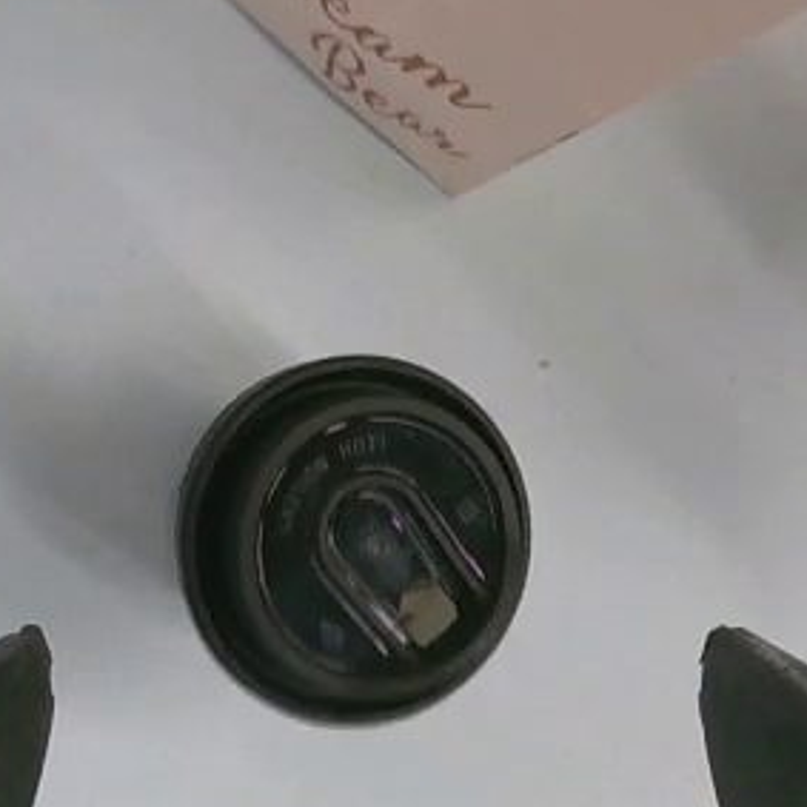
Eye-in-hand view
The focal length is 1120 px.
the black sip lid at (352,511) width across: 8.3cm
the black sip lid at (352,511) range from camera: 25.5cm
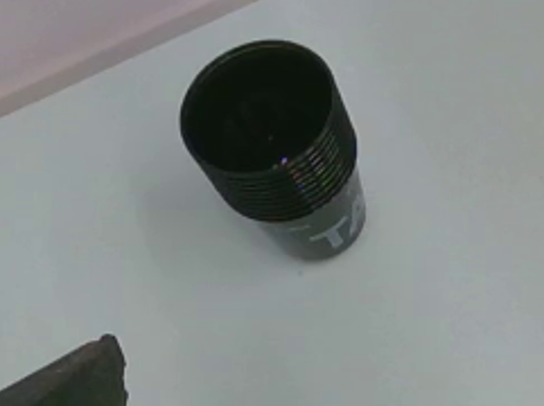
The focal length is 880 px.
the dark coffee cup at (269,131) width across: 8.2cm
the dark coffee cup at (269,131) range from camera: 54.4cm
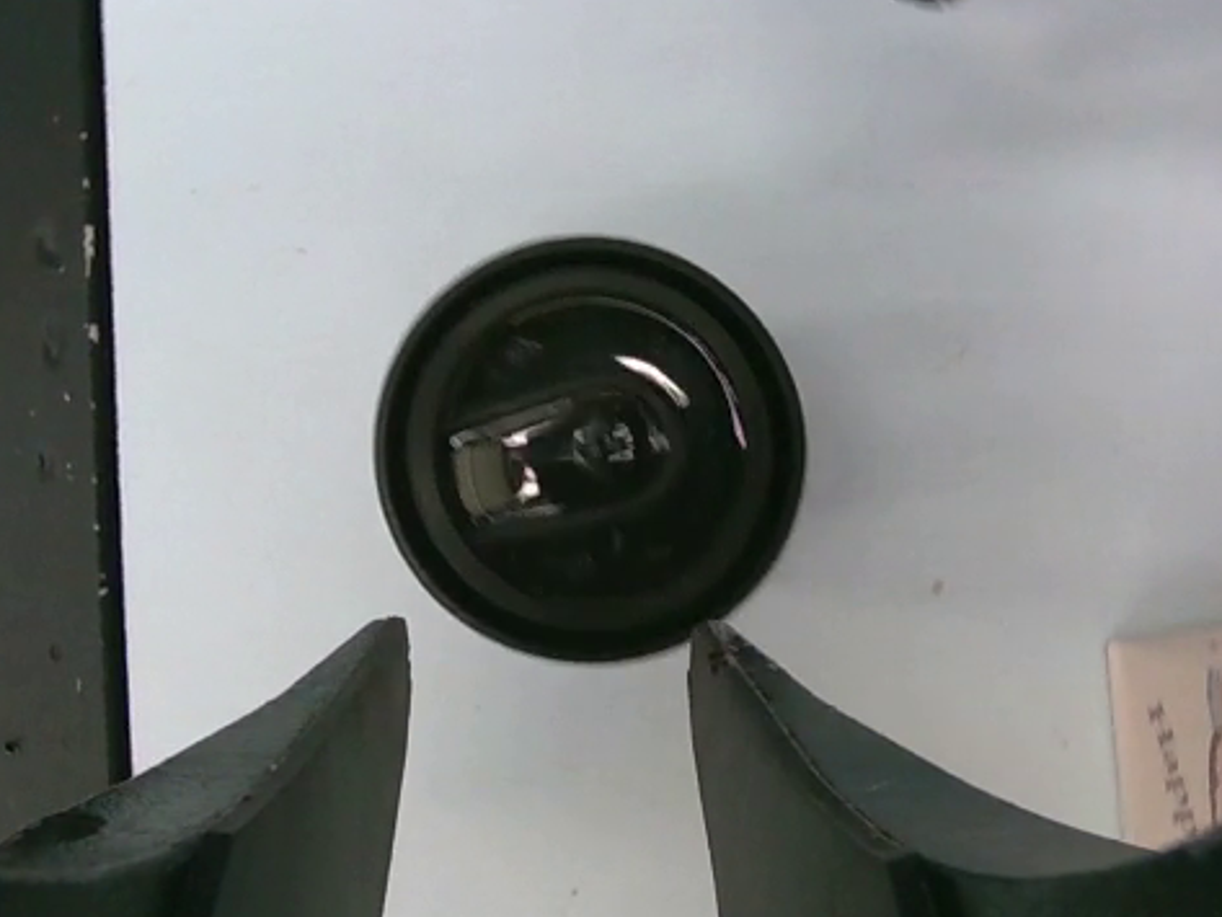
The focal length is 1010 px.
the black lid at (590,440) width across: 8.5cm
the black lid at (590,440) range from camera: 19.6cm
